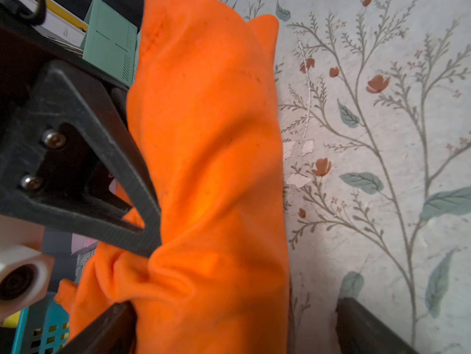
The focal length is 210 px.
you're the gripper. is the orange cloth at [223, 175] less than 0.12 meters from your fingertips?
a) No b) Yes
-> b
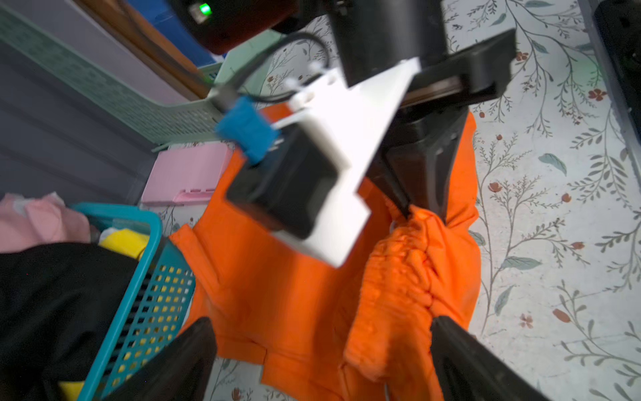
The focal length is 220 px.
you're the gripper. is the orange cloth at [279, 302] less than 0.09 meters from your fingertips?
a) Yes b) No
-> b
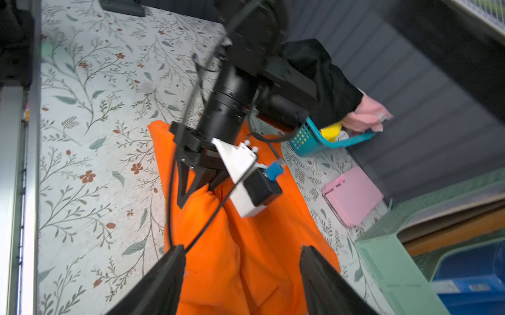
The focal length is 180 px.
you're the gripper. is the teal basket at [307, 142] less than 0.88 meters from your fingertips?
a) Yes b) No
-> a
